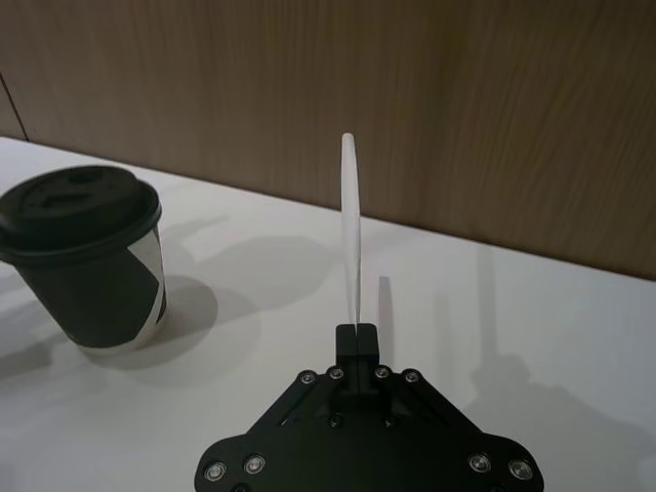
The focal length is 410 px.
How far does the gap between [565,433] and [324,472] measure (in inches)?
7.88

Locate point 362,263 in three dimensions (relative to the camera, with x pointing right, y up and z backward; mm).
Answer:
(30, -17, -360)

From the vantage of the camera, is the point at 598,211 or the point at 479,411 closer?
the point at 479,411

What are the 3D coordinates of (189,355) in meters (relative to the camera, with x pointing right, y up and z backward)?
(-0.094, -0.074, -0.273)

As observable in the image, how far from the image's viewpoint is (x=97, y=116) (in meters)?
0.475

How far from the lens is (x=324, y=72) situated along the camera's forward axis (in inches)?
13.78

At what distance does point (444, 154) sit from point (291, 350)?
0.209 m

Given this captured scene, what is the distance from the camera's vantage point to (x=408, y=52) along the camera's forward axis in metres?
0.316

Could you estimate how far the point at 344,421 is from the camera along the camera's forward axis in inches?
4.45

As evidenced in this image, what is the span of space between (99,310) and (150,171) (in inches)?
11.54

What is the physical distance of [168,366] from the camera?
0.266 metres

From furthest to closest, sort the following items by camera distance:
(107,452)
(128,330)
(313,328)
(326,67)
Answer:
(326,67), (313,328), (128,330), (107,452)

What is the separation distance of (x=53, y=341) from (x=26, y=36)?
37.3 centimetres

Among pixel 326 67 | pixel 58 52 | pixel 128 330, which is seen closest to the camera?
pixel 128 330

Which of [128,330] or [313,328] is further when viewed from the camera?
[313,328]

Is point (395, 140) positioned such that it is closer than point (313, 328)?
No

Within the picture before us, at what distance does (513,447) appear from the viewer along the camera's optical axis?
103 millimetres

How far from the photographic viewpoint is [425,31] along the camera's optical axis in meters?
0.302

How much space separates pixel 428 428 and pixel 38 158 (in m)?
0.587

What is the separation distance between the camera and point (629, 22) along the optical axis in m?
0.256

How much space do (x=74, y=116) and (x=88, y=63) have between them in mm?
83

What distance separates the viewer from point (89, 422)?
0.762ft

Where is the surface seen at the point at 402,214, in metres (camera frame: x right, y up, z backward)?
(0.074, 0.030, -0.403)
